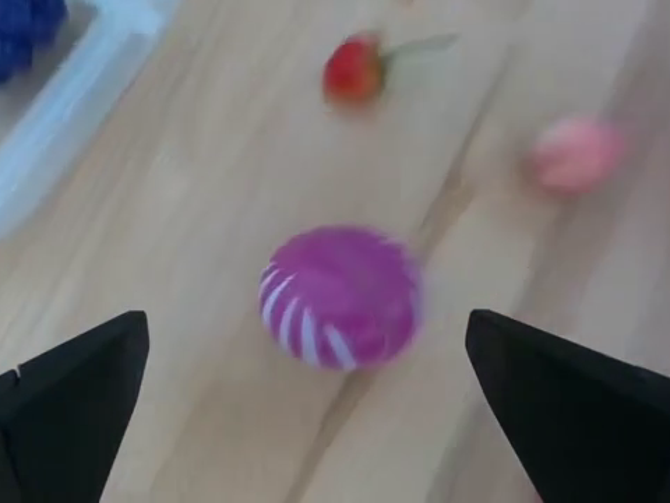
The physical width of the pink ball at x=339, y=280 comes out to 52 mm.
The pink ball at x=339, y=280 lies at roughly 141 mm from the camera.
